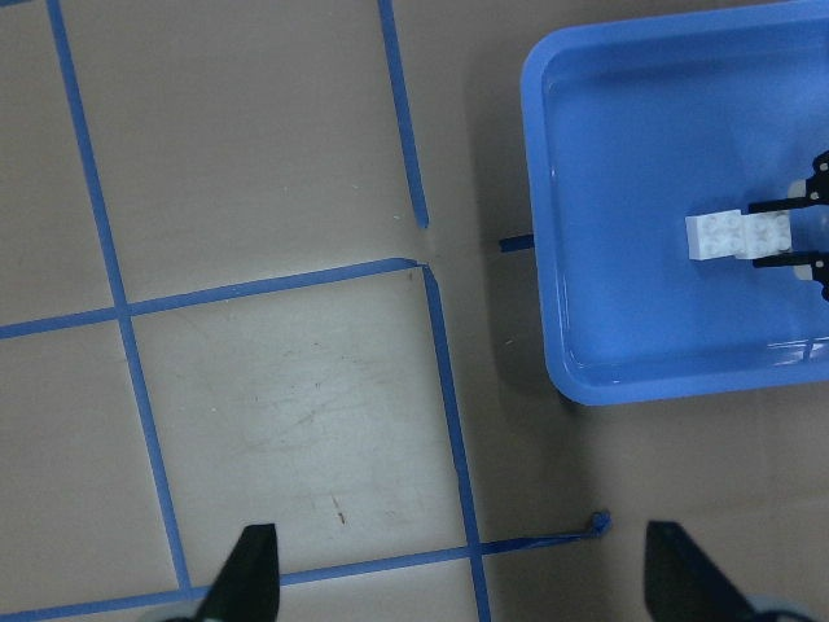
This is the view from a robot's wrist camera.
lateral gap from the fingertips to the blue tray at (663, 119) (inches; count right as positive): 6.7
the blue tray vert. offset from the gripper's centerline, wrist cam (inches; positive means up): 6.7
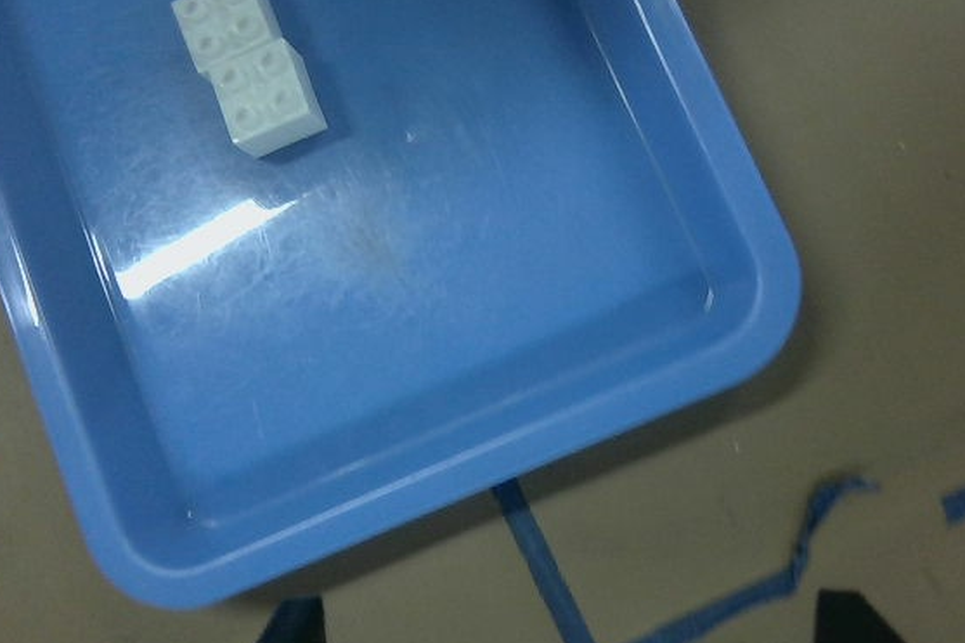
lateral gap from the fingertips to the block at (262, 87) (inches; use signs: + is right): -4.1
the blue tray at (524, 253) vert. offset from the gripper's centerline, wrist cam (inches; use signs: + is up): 2.8
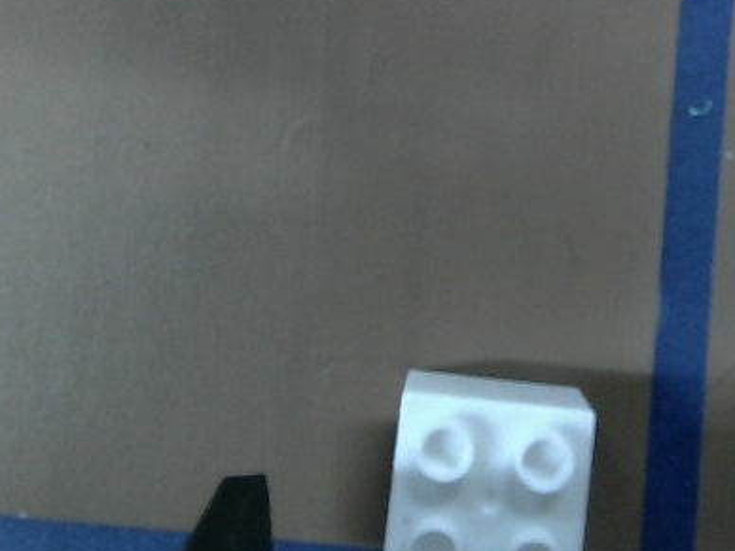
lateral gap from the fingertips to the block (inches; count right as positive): -0.4
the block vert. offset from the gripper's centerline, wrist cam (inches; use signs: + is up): 0.4
